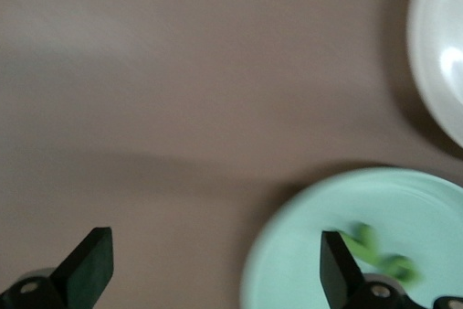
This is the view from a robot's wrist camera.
If the gripper moves left in the camera's view, relative to the green letters at pixel [374, 256] is it heading away from it or toward it? -> Away from it
Should the camera pan left to bring the green plate at pixel [310, 275] to the centre of the shot? -> No
